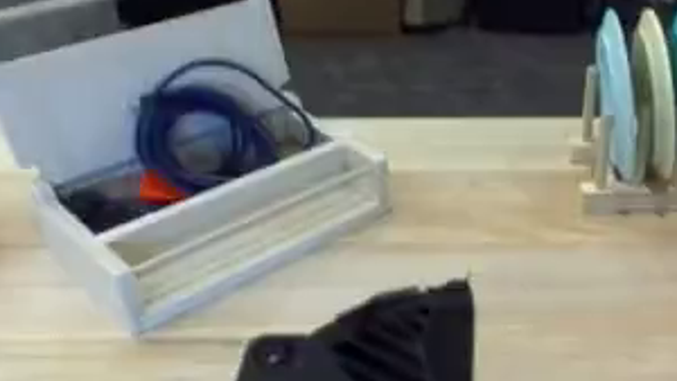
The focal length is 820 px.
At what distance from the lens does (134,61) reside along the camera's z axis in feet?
1.759

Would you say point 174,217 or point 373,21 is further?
point 373,21

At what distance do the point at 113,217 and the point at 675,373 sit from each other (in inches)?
13.21

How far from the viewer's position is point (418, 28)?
3.358 meters

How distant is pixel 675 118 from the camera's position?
18.91 inches

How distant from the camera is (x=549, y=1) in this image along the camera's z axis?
3.188m

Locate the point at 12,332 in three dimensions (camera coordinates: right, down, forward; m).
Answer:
(-0.177, 0.079, 0.485)

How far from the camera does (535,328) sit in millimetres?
442

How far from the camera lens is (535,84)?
2.826 meters

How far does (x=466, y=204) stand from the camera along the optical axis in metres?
0.557

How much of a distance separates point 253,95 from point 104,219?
0.441ft

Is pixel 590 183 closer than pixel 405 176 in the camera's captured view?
Yes

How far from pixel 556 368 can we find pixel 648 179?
0.182 m

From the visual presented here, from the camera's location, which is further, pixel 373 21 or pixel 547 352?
pixel 373 21

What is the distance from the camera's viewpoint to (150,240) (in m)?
0.493

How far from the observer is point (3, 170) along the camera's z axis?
2.136 ft

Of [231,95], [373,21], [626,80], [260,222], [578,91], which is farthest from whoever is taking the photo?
[373,21]

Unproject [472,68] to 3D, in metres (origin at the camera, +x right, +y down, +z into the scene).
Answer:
(0.492, -0.446, 2.997)

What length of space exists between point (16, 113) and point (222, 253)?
13.8 cm

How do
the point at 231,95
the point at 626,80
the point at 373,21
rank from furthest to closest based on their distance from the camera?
the point at 373,21 → the point at 231,95 → the point at 626,80

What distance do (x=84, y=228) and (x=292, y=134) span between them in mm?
166

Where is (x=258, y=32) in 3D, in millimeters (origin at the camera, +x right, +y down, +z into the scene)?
(-52, -107, 583)

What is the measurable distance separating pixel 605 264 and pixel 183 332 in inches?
9.83
